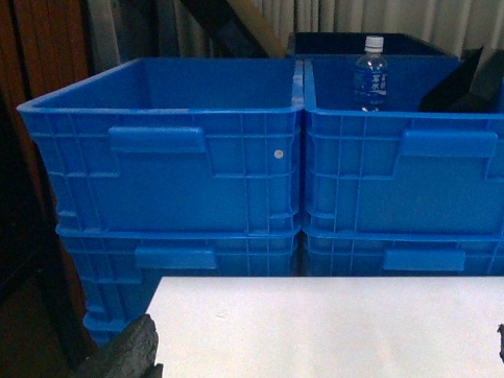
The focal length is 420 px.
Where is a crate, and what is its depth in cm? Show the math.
Position in the image: (157, 144)
Edge pixels: (37, 144), (298, 146)
Apparent size = sqrt((298 - 37)**2 + (146 - 144)**2) = 261 px
Real size ~ 29.5 cm
Distance = focal length * real size / apparent size = 420 * 29.5 / 261 = 47.5 cm
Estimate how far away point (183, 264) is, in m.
0.540
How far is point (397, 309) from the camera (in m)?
0.496
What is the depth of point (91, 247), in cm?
54.3
